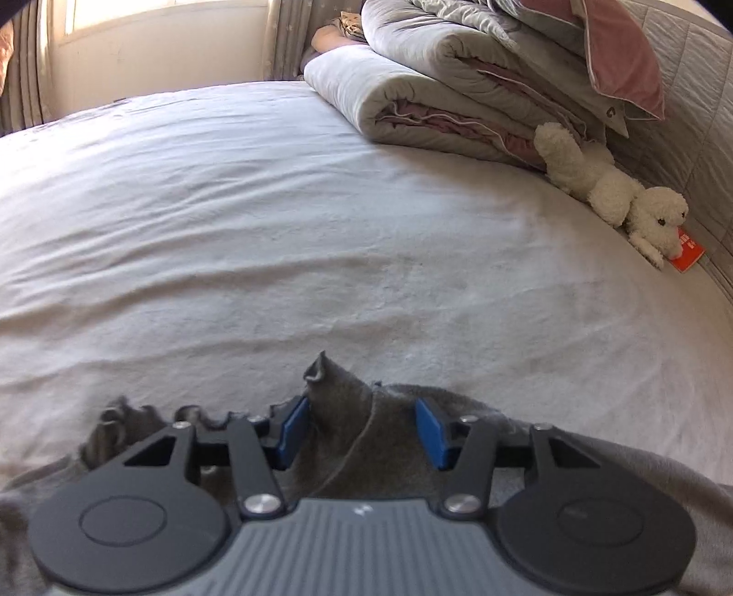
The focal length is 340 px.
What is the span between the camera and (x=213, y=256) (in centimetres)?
24.1

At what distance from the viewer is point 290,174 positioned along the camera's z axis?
36.2 centimetres

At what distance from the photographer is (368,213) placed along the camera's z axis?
31.8 cm

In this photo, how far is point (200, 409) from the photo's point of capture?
0.14m

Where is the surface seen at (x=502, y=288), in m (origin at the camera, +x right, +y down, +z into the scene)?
(0.117, -0.028, 0.267)

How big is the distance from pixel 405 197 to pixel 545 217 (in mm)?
195

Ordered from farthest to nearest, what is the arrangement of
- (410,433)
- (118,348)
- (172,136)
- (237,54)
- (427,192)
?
(237,54), (172,136), (427,192), (118,348), (410,433)

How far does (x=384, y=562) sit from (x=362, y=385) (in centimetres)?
11.2

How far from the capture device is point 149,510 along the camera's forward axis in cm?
5.0

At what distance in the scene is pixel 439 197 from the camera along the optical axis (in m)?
0.37

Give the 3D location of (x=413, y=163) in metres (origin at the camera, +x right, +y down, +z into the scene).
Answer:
(0.073, -0.222, 0.441)

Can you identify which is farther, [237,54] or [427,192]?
[237,54]

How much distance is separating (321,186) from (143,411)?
290 mm

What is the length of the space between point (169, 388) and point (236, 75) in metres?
2.21

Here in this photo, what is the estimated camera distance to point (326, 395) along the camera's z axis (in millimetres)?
151

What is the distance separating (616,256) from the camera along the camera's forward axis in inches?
14.14

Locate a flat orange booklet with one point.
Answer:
(689, 254)

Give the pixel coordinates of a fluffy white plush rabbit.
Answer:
(615, 192)

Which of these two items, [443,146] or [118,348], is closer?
[118,348]
